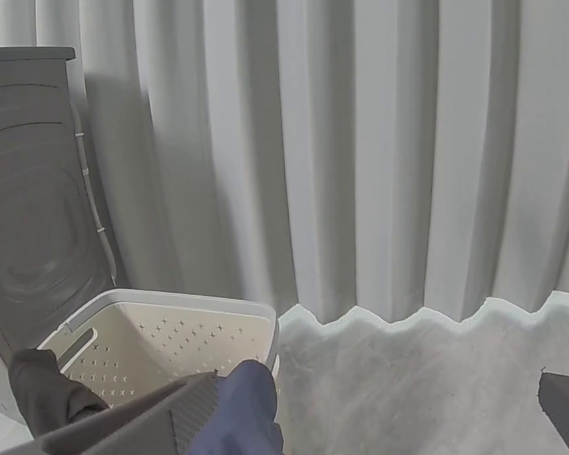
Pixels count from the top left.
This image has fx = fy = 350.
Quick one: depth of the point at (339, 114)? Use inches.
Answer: approximately 32 in
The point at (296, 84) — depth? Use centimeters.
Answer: approximately 79 cm
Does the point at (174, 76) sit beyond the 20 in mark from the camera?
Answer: yep
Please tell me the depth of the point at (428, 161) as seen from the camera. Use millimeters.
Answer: approximately 808 mm
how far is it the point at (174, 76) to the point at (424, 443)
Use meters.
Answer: approximately 1.04 m
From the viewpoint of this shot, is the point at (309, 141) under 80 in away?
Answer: yep
